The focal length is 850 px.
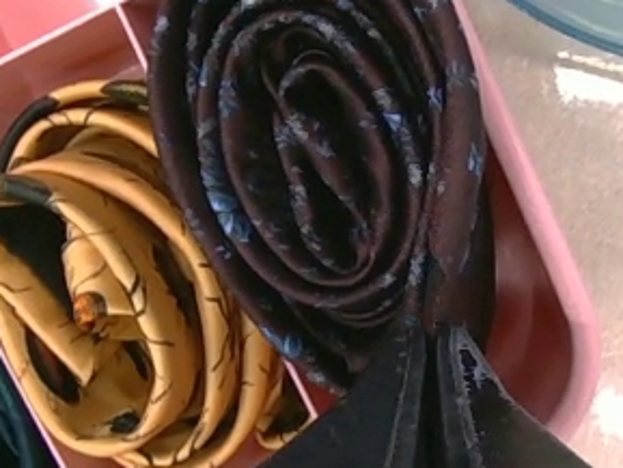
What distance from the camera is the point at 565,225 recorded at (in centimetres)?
23.4

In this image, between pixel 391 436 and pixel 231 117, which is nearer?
pixel 391 436

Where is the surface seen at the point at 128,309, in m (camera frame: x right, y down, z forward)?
(-0.038, 0.016, 0.188)

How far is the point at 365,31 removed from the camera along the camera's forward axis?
0.160m

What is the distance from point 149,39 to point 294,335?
0.221 ft

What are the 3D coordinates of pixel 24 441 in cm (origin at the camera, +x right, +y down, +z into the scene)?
(-6.4, 4.7, 20.2)

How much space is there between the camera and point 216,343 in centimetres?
18.9

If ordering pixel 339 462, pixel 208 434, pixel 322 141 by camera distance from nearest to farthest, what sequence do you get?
pixel 339 462 → pixel 322 141 → pixel 208 434

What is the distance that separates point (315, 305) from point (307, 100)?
0.041 m

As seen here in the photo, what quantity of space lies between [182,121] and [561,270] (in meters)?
0.082

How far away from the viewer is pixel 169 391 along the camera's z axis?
18.3 cm

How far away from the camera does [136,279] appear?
17.7cm

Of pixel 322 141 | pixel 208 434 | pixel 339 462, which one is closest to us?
pixel 339 462

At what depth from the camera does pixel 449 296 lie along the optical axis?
13.5 centimetres

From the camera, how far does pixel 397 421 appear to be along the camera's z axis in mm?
100

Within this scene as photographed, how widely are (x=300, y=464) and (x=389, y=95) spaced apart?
89 mm

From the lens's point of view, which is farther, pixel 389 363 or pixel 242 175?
pixel 242 175

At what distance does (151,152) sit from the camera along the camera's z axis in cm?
19.5

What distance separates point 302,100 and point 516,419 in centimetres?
8.9

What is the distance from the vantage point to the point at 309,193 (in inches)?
6.75

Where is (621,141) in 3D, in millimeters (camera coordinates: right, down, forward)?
(86, -26, 227)

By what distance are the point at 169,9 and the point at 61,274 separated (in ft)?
0.215

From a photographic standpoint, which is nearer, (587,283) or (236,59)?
(236,59)
